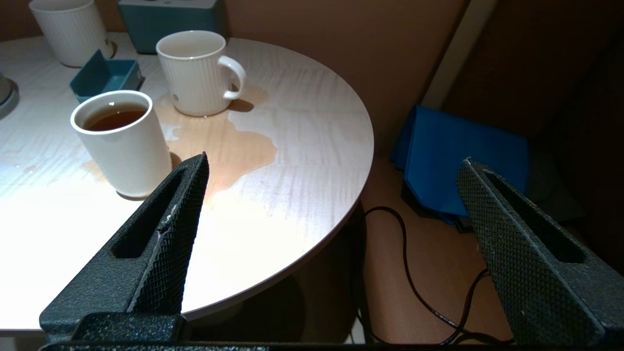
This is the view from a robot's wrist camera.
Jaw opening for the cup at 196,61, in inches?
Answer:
About 3.9in, judging by the image.
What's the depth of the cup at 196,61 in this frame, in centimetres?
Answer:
Depth: 40.5cm.
